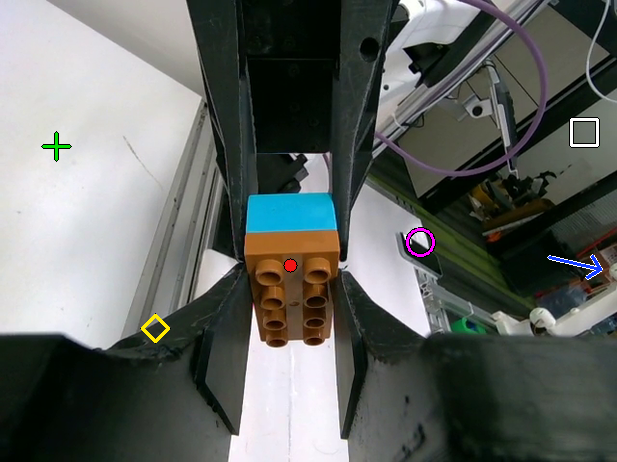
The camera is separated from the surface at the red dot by 131 millimeters.
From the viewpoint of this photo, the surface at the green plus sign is 463 millimeters away.
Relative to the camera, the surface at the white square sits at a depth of 3811 millimeters.
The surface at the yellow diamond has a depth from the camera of 85 millimeters.
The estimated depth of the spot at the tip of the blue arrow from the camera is 3889 millimeters.
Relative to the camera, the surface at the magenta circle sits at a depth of 1004 millimeters.
